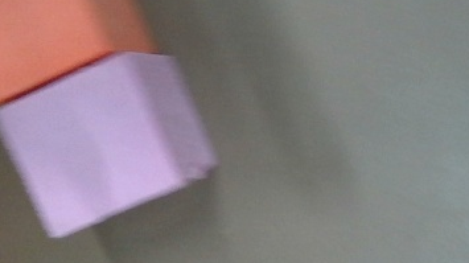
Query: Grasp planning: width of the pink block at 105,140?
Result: Roughly 59 millimeters.
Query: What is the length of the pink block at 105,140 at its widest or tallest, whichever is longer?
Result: Roughly 84 millimeters.
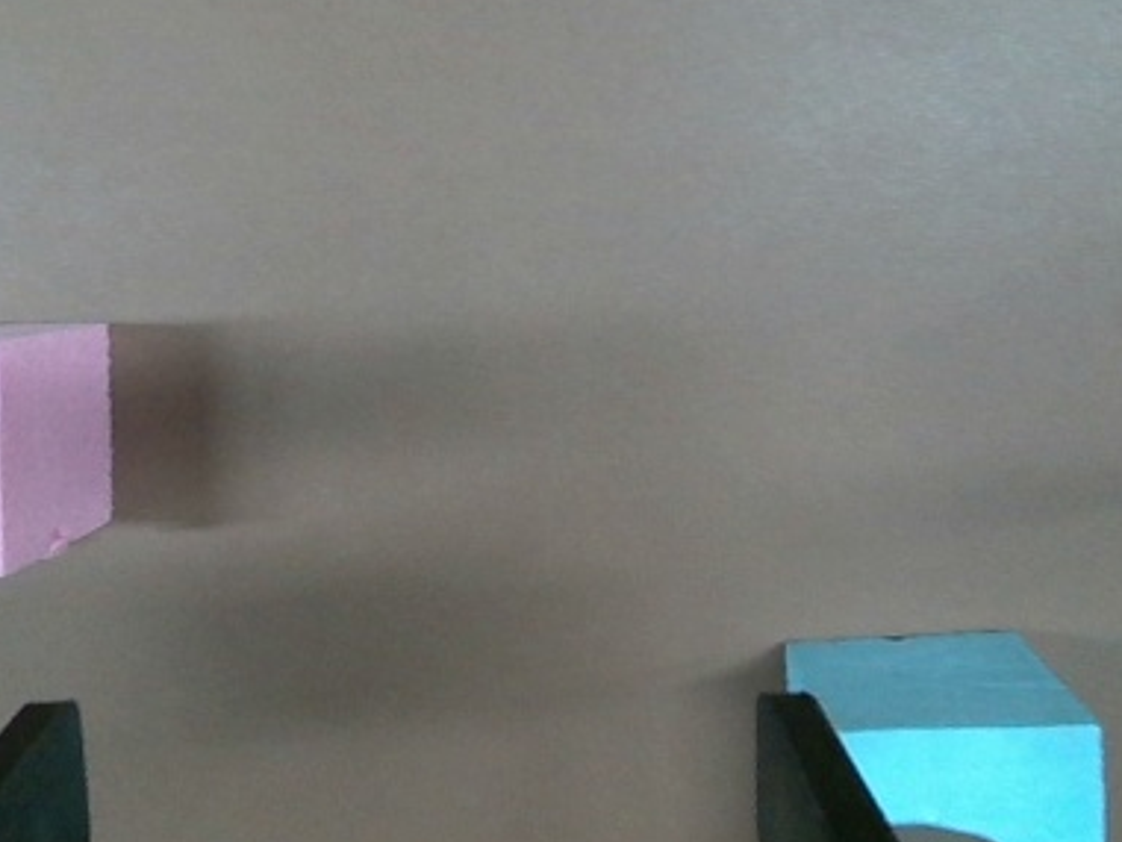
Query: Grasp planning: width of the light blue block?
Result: Roughly 83 millimeters.
